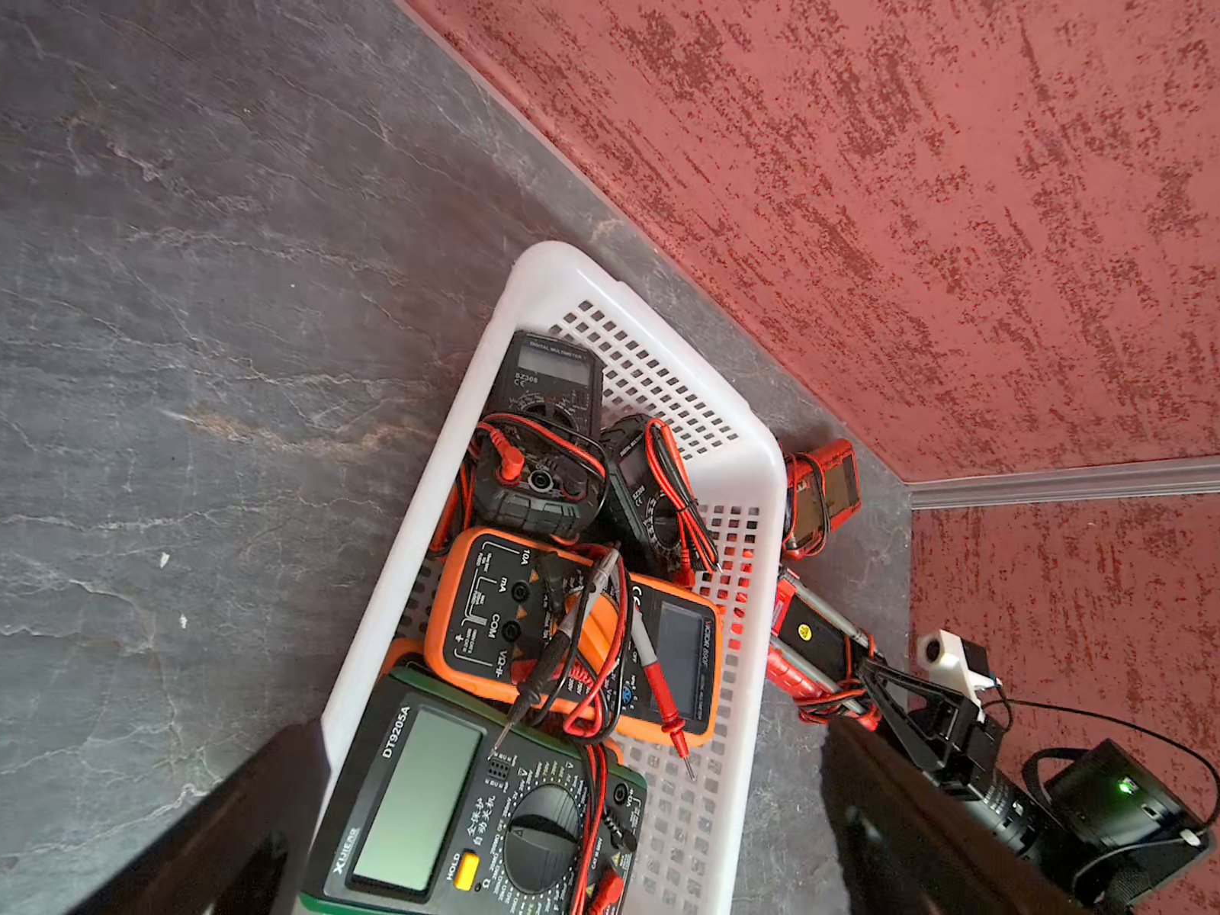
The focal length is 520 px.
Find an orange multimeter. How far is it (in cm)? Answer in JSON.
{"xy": [821, 506], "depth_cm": 54.8}
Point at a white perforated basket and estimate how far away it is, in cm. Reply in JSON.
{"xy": [562, 296], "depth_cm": 30.6}
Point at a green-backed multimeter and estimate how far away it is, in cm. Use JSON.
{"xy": [450, 827], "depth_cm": 23.2}
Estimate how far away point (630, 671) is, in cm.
28.1
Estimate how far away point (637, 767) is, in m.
0.36
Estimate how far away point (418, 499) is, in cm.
21.9
